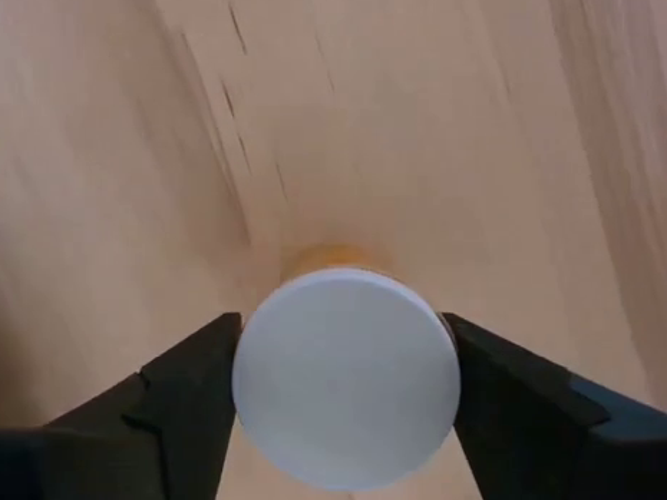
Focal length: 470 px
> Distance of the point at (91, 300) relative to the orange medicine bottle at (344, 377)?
110 mm.
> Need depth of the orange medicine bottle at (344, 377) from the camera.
90 mm.
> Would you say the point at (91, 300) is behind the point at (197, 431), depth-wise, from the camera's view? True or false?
True.
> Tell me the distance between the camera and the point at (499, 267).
161 mm.
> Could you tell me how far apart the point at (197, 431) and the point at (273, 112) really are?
105 mm.
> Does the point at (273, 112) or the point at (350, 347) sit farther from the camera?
The point at (273, 112).
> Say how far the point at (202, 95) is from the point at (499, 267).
113 mm.
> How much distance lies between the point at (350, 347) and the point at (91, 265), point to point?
109 mm.
